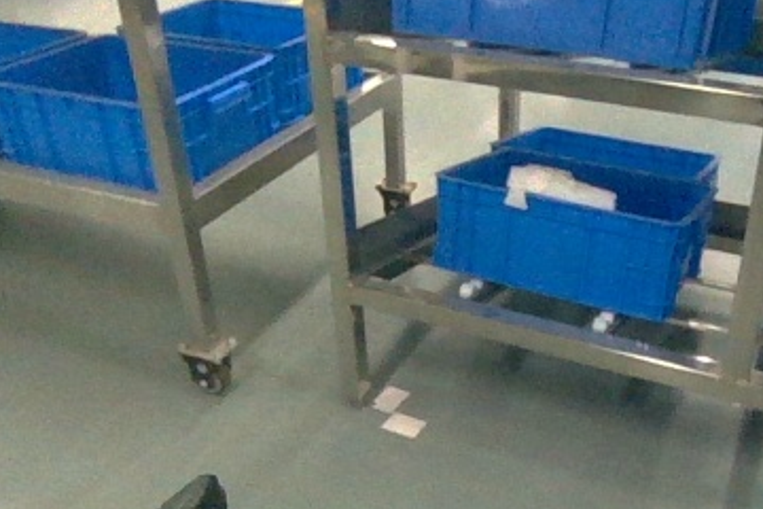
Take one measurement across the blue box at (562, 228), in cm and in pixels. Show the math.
Physical size: about 42.3 cm
Opposite edges: (438, 204), (691, 255)
Size in the image = sqrt((691 - 438)^2 + (255 - 204)^2) = 258 px
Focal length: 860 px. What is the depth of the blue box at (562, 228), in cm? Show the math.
Distance from the camera = focal length * physical size / size in the image = 860 * 42.3 / 258 = 141.0 cm
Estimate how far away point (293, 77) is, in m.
1.671
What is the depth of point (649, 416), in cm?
156.6
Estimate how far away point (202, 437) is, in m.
1.492
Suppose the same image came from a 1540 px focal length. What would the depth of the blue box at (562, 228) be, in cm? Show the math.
Distance from the camera = focal length * physical size / size in the image = 1540 * 42.3 / 258 = 252.5 cm
